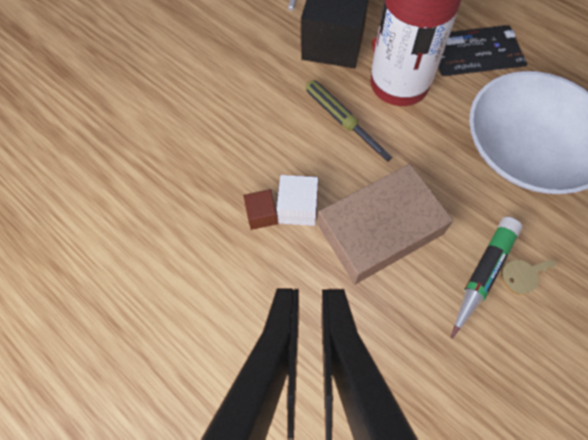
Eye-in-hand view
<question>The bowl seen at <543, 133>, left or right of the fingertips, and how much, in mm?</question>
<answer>206 mm right</answer>
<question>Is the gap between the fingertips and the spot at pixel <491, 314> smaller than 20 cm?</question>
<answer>Nope</answer>
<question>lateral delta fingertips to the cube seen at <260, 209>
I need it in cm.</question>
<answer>3.9 cm left</answer>
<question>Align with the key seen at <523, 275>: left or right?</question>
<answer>Right</answer>
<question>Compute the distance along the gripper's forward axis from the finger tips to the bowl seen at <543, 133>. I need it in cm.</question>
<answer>About 30.5 cm</answer>
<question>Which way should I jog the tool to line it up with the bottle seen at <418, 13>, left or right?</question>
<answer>Right</answer>
